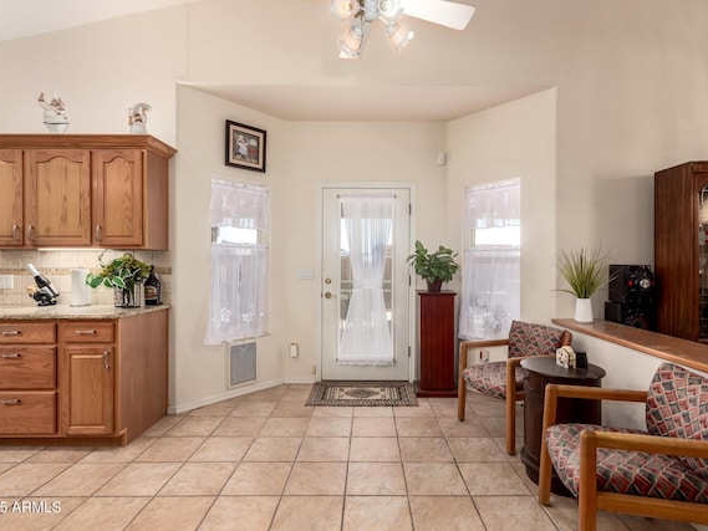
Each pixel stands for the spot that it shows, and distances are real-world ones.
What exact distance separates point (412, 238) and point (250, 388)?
231cm

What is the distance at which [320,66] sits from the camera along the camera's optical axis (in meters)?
3.61

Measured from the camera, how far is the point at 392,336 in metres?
4.47

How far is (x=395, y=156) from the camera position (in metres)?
4.41

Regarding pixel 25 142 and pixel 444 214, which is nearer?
pixel 25 142

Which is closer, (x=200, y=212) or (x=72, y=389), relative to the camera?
(x=72, y=389)

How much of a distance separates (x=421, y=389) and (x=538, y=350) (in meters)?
1.31

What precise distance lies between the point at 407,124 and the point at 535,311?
236cm

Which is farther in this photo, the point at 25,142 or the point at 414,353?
the point at 414,353

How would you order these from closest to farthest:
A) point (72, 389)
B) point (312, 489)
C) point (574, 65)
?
point (312, 489)
point (72, 389)
point (574, 65)

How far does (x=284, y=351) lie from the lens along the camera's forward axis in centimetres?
447

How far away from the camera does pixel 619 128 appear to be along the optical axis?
11.3ft

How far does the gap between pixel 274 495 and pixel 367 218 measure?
112 inches

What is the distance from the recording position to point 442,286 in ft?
14.2

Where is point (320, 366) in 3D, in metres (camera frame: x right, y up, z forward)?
(-0.36, -1.11, 4.47)

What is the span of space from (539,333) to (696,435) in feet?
5.18

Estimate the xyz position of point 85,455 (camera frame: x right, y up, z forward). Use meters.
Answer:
(-1.85, -1.32, 2.88)

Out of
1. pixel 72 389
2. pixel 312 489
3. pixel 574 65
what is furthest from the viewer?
pixel 574 65

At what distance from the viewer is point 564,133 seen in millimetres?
3451

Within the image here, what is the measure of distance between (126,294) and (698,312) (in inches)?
177

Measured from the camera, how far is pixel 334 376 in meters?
4.48

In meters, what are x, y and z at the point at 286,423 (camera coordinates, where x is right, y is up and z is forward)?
(-0.55, -1.31, 3.37)

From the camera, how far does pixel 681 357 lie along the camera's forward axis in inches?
80.6
